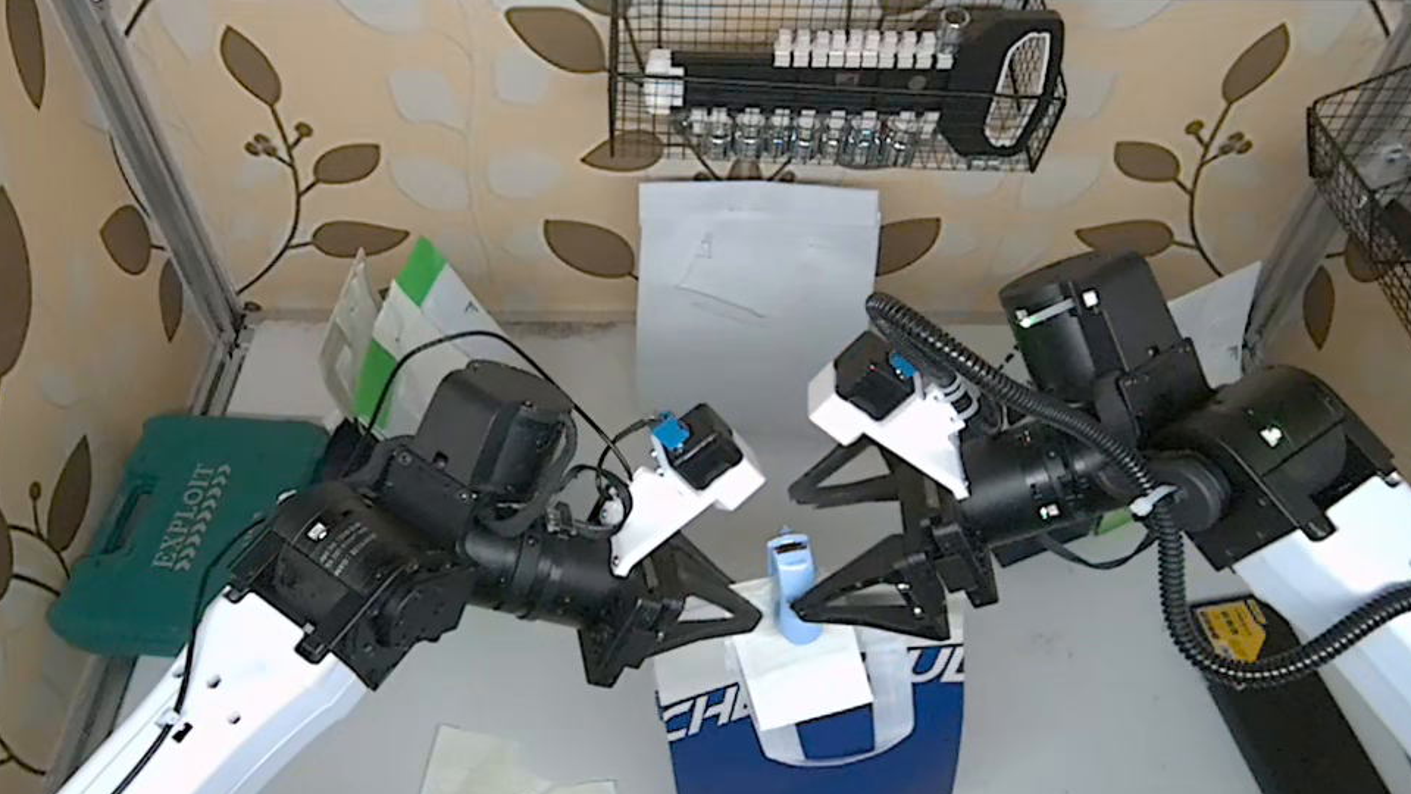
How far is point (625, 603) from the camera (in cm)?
54.9
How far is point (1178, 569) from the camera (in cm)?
45.1
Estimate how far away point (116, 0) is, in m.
0.976
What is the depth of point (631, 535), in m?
0.565
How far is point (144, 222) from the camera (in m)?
1.126
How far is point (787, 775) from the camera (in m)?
0.694
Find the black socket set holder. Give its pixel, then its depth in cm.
(982, 84), 85.6 cm
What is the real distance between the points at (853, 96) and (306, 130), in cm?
55.6
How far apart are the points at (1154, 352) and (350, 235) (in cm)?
90.8
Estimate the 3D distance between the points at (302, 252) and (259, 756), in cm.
87.3
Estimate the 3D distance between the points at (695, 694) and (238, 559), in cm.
29.7
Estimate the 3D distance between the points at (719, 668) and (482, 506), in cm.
20.7
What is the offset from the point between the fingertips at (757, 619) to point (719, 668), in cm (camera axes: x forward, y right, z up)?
1.6, -2.1, -3.1
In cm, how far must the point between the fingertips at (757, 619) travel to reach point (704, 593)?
5.7
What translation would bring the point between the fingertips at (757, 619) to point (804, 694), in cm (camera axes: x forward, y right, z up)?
2.7, 3.0, -5.0
